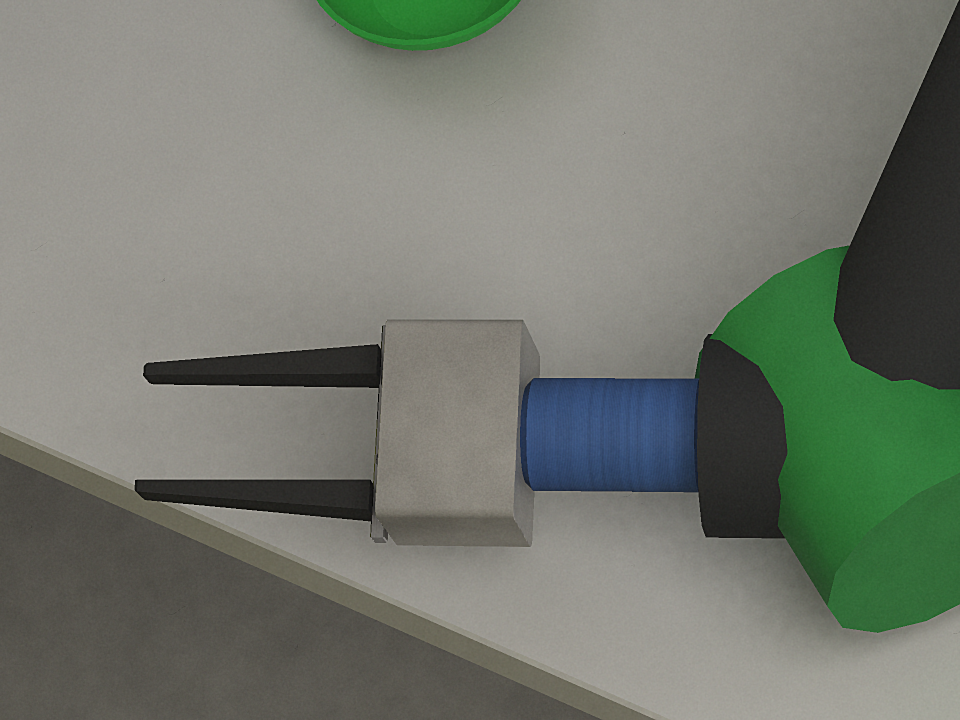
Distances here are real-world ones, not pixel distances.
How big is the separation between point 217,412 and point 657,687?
0.25 m

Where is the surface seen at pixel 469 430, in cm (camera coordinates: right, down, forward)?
(-0.4, 2.9, 151.8)

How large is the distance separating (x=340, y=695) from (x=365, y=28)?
724 mm

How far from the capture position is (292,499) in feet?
5.05

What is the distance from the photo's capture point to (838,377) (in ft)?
4.84

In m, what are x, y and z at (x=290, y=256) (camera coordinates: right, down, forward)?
(-0.087, -0.048, 1.705)

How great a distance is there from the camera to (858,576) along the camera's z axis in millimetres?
1476

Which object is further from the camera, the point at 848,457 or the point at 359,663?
the point at 359,663

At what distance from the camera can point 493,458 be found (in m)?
1.51

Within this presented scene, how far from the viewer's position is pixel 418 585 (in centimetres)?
160.5

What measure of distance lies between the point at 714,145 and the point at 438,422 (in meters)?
0.25

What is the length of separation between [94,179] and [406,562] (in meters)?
0.27

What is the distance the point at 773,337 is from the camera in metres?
1.50

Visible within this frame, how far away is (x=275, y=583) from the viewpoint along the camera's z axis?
2.42 meters

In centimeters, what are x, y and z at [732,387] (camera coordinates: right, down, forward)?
(10.2, 1.1, 149.5)

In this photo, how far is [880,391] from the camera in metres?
1.47

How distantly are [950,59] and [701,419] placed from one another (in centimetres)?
17.5

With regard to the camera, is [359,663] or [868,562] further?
[359,663]

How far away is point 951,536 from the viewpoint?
4.872 feet

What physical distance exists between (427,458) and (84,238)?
283 mm
